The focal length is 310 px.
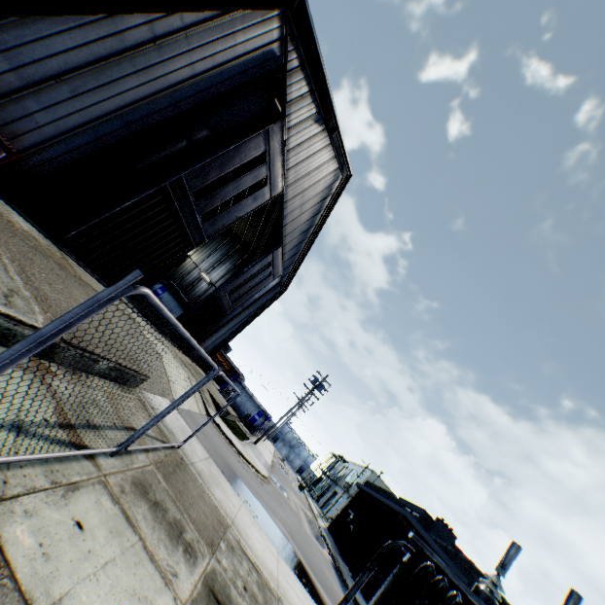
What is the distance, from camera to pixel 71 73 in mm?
7932

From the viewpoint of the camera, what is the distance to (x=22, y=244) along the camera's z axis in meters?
7.25

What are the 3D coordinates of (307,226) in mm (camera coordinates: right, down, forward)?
(393, -6016, 24498)

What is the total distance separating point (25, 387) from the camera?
4.44 m

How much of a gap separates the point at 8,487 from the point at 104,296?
2.45 meters

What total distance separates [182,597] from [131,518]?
1.23m

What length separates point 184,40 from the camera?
360 inches

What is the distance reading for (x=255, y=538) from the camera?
893cm

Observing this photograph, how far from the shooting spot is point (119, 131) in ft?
31.9

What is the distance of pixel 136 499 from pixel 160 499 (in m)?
0.83

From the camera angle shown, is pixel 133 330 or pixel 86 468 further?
pixel 133 330

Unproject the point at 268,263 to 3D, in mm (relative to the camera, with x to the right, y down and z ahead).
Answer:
(-2668, -3105, 24489)

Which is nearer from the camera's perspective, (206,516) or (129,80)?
(206,516)

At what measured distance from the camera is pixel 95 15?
737 cm

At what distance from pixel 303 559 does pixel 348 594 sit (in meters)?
11.4

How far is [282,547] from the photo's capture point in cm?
1200

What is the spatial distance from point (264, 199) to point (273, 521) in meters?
16.0

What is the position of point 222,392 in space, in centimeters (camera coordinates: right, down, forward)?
(-849, 947, 3280)

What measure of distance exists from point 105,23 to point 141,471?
34.0ft

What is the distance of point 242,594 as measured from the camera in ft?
19.0

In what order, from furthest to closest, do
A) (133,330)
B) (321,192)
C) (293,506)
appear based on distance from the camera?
1. (293,506)
2. (321,192)
3. (133,330)

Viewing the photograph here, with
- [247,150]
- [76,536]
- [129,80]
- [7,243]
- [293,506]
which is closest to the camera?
[76,536]
